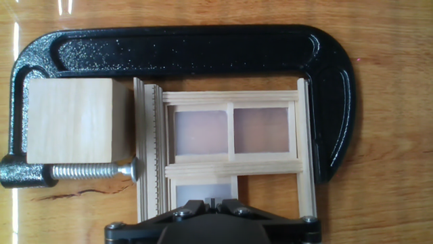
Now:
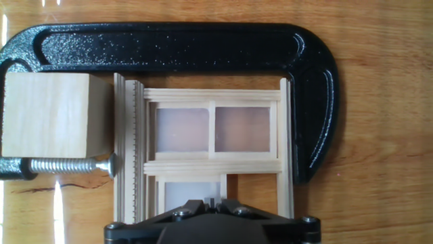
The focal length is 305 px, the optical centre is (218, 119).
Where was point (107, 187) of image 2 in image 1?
[127, 191]
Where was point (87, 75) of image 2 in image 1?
[110, 80]
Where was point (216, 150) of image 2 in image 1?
[235, 152]
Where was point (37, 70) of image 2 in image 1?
[56, 77]
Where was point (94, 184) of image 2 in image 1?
[114, 189]
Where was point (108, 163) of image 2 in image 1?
[131, 167]
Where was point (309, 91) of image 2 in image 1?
[326, 90]
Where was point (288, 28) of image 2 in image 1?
[302, 29]
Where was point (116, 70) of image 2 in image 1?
[134, 75]
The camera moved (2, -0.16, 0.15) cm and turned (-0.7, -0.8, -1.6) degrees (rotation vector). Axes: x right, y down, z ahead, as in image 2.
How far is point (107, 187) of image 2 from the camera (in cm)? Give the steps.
Match in image 1: (127, 191)
Lens distortion: small
Corrected for the turn = (127, 191) rotated by (0.7, 0.8, 1.6) degrees = (130, 184)
Shift in x = 130 - 107 = 23 px
Pixels from centre = 130 - 218 = -88 px
Depth = (focal length * move right - pixels from centre * move ahead) / shift = (305 * 2 - (-88) * 0.15) / 23 = (610 - (-13.2)) / 23 = 623.2 / 23 = 27.1 cm
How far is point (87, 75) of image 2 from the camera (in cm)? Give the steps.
Match in image 1: (110, 80)
Lens distortion: small
Corrected for the turn = (110, 80) rotated by (0.7, 0.8, 1.6) degrees = (116, 73)
Shift in x = 116 - 87 = 29 px
Pixels from centre = 116 - 218 = -102 px
Depth = (focal length * move right - pixels from centre * move ahead) / shift = (305 * 2 - (-102) * 0.15) / 29 = (610 - (-15.3)) / 29 = 625.3 / 29 = 21.6 cm
